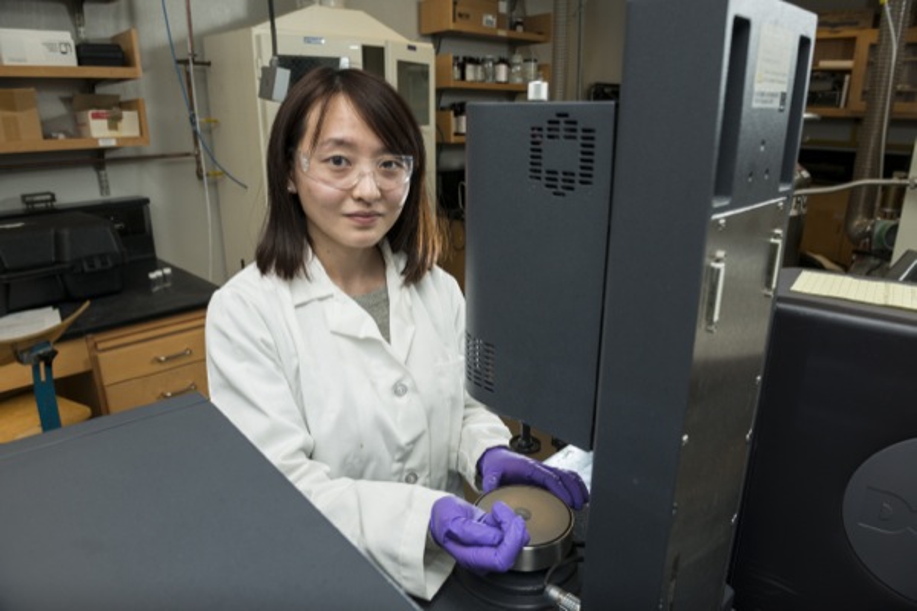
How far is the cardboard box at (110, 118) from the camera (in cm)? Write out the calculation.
Edge pixels: (74, 115), (138, 115)
Actual size ≈ 24.7 cm
Size in the image = 138 − 74 = 64 px
Focal length ≈ 610 px
Distance from the camera = focal length × actual size / size in the image = 610 × 24.7 / 64 = 235.4 cm
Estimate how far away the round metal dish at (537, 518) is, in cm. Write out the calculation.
Edge pixels: (477, 506), (568, 507)
Actual size ≈ 11.3 cm
Size in the image = √((568 − 477)² + (507 − 506)²) = 91 px
Distance from the camera = focal length × actual size / size in the image = 610 × 11.3 / 91 = 75.7 cm
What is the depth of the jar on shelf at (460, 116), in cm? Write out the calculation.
Edge pixels: (459, 101), (460, 135)
Actual size ≈ 20.4 cm
Size in the image = √((460 − 459)² + (135 − 101)²) = 34 px
Distance from the camera = focal length × actual size / size in the image = 610 × 20.4 / 34 = 366.0 cm
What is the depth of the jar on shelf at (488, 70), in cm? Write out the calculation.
Edge pixels: (488, 56), (488, 82)
Actual size ≈ 16.3 cm
Size in the image = 82 − 56 = 26 px
Distance from the camera = focal length × actual size / size in the image = 610 × 16.3 / 26 = 382.4 cm
